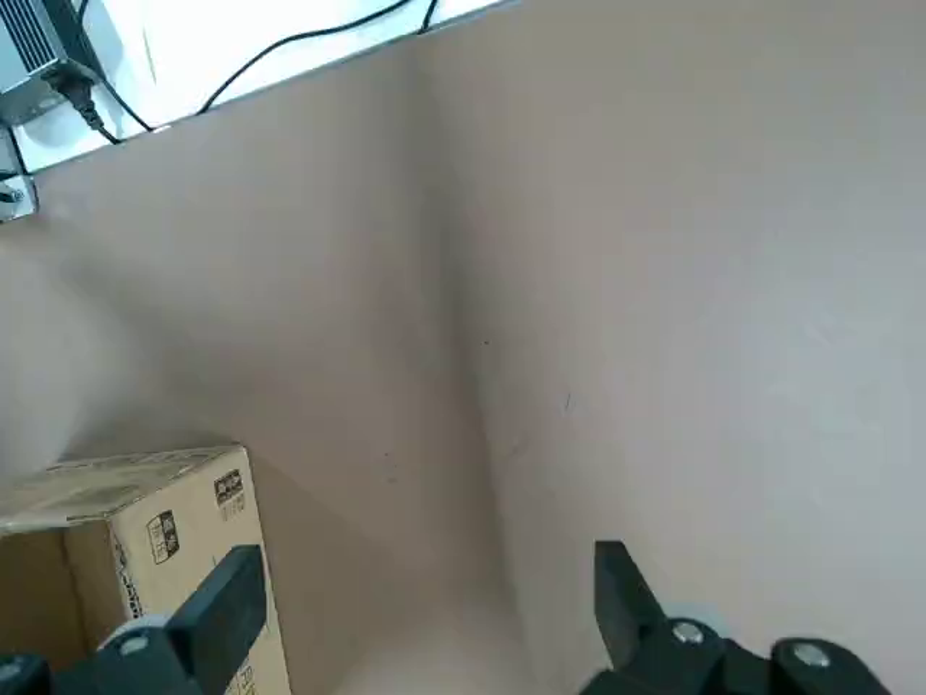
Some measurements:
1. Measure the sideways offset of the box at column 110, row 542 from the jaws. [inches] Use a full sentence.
Lining my fingers up with the box at column 110, row 542 takes a sideways move of 9.7 in to the left.
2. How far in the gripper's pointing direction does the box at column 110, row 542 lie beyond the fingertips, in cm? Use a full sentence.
For the fingertips to be even with the box at column 110, row 542, the arm must advance 23.0 cm.
